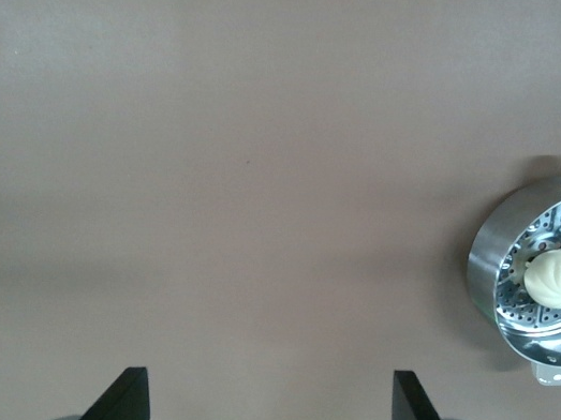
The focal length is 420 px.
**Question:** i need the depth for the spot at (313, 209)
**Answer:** It's 0.530m away.

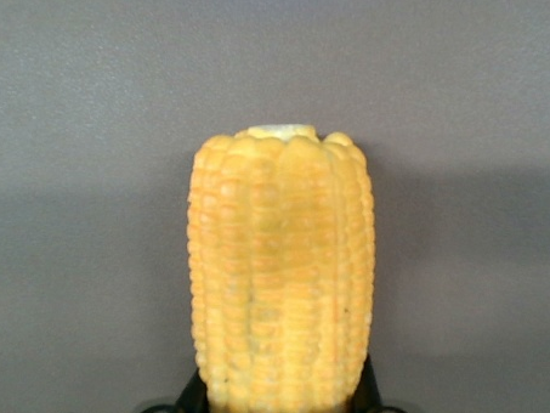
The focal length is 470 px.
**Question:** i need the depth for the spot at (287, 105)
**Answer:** It's 0.151m away.

